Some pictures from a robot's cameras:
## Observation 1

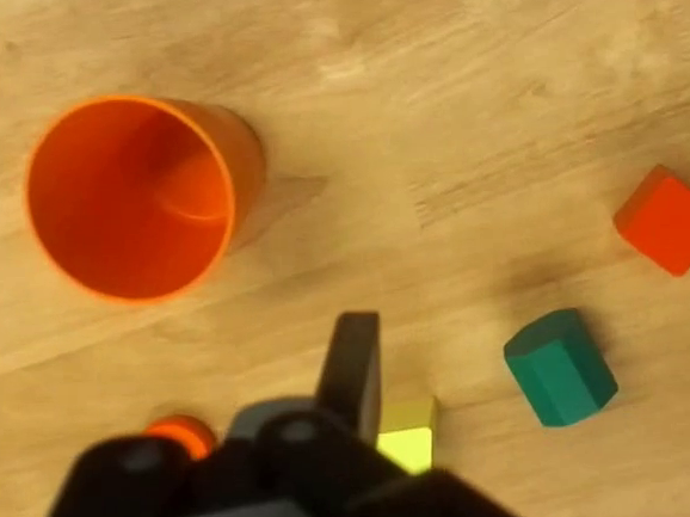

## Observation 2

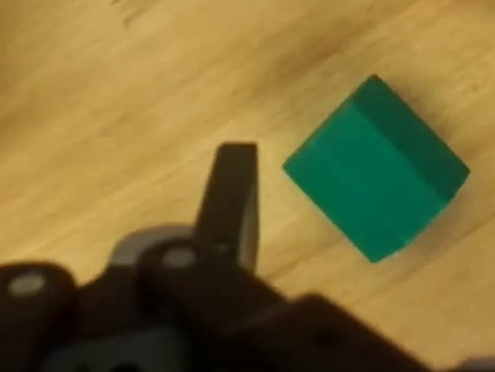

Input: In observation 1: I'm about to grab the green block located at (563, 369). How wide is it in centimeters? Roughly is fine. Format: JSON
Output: {"estimate_cm": 4}
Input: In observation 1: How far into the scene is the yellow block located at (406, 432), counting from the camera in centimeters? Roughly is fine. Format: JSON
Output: {"estimate_cm": 38}
